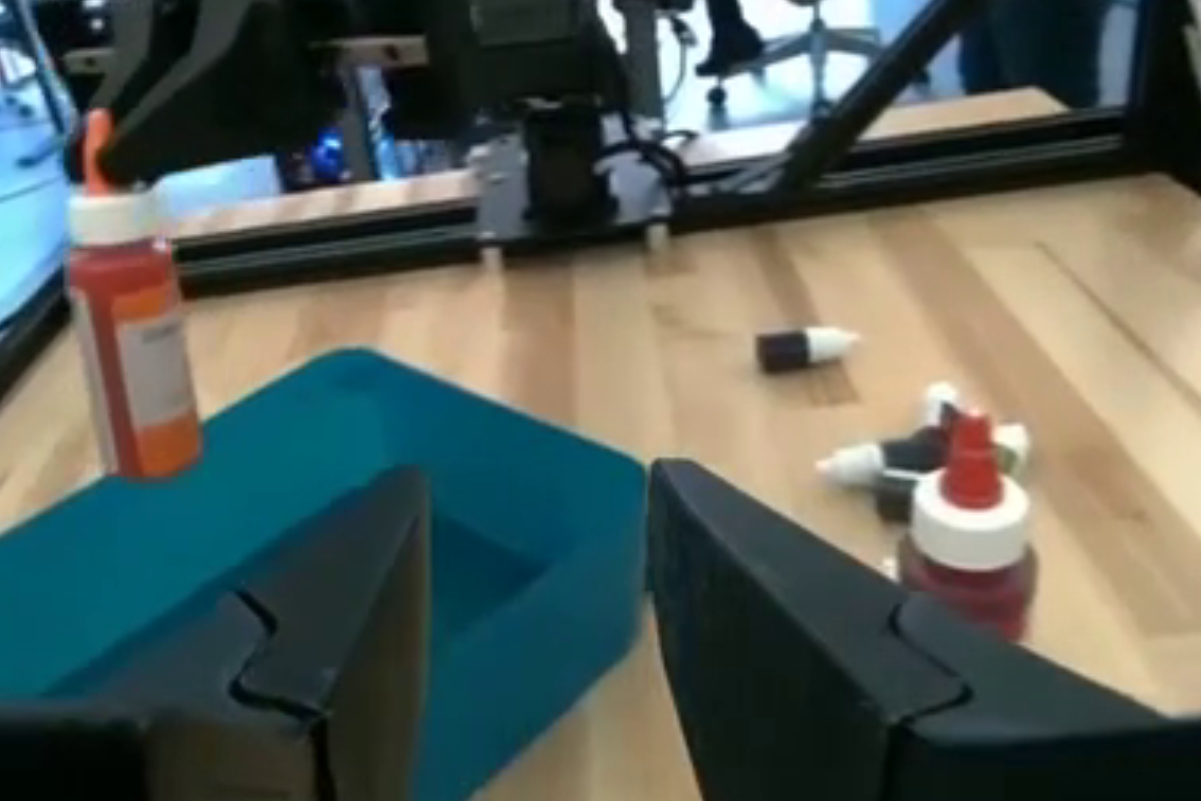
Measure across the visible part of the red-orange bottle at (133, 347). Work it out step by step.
Real size ≈ 11.9 cm
Endpoints: (95, 116), (155, 476)
Size in pixels = sqrt((155 - 95)^2 + (476 - 116)^2) = 365 px
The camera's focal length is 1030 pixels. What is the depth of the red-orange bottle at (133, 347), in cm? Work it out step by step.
Depth = focal length * real size / size in pixels = 1030 * 11.9 / 365 = 33.6 cm
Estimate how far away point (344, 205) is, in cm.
81.6
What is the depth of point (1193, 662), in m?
0.320
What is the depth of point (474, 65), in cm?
34.1
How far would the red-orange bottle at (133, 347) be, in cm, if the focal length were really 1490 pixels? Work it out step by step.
Depth = focal length * real size / size in pixels = 1490 * 11.9 / 365 = 48.6 cm
